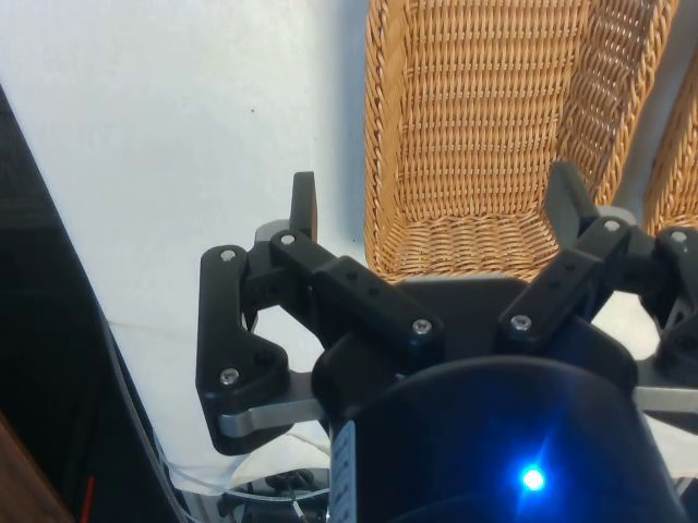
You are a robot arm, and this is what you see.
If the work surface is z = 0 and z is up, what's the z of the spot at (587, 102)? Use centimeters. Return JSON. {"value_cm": 2.9}
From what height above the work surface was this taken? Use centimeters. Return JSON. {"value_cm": 47.1}
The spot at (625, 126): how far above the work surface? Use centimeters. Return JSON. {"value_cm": 6.2}
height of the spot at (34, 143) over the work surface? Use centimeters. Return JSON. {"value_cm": 0.0}
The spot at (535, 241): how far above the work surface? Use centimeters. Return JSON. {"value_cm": 3.3}
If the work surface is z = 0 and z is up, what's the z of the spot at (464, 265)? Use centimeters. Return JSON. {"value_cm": 5.3}
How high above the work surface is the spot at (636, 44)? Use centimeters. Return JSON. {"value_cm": 5.2}
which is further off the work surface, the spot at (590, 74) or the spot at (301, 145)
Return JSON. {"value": "spot at (590, 74)"}
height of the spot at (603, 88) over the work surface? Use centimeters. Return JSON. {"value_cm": 3.8}
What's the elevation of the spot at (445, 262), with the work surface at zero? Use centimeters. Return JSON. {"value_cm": 5.0}
